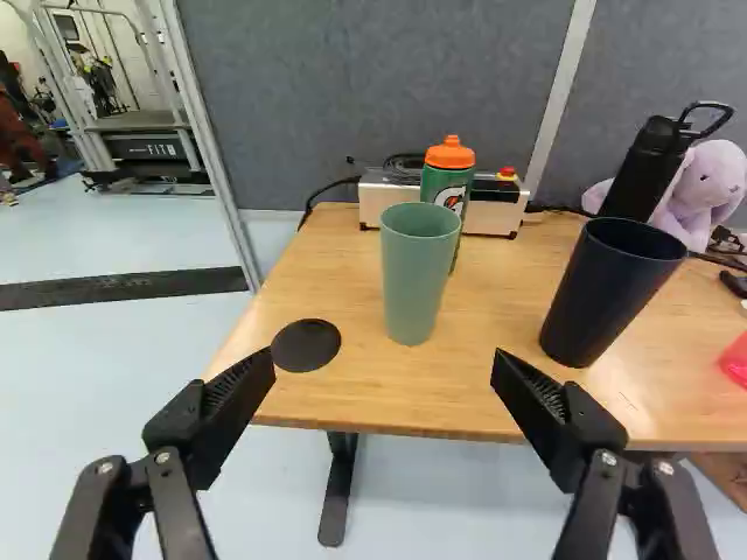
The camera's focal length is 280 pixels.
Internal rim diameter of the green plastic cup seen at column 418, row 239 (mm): 88
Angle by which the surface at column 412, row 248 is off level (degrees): 86
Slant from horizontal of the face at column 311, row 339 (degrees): 1
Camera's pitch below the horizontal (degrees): 37
